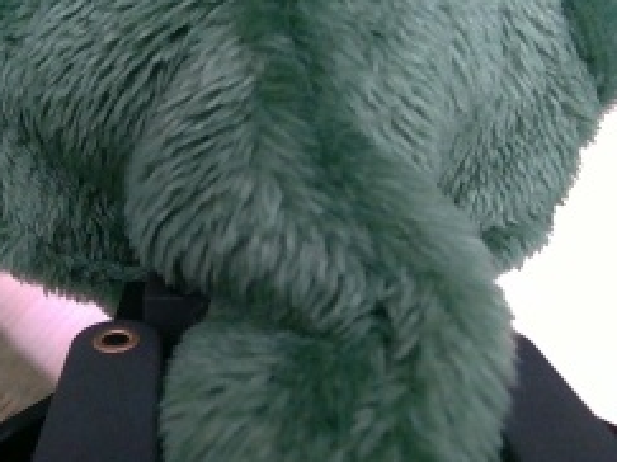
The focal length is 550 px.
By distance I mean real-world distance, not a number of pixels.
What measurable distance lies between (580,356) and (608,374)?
0.048 ft

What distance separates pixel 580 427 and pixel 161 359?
0.169ft

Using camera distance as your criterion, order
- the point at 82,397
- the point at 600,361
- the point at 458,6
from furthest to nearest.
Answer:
the point at 600,361
the point at 458,6
the point at 82,397

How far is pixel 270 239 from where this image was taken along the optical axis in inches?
2.72

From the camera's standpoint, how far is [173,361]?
2.80 inches

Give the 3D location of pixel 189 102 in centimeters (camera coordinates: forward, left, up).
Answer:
(7.3, 1.6, 1.7)

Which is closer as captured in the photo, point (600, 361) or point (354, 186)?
point (354, 186)

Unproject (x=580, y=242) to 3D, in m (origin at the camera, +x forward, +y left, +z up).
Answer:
(0.320, -0.143, -0.006)

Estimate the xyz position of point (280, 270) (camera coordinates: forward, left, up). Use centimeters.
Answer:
(6.9, 0.4, -0.5)

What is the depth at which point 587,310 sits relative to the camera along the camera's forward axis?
1.008 feet

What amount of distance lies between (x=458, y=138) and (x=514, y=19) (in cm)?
2.1

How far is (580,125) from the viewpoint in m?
0.103

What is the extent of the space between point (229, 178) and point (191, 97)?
1.3cm

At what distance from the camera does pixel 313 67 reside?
0.246ft

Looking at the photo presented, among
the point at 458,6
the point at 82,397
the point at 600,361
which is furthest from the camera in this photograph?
the point at 600,361

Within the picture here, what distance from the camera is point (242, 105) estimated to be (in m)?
0.072

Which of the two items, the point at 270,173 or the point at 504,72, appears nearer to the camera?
the point at 270,173

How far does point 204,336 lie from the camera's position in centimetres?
7.2

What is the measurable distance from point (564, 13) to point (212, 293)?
7.4 centimetres

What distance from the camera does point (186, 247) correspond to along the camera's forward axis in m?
0.073

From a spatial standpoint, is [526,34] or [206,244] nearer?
[206,244]

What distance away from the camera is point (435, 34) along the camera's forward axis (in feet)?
0.275
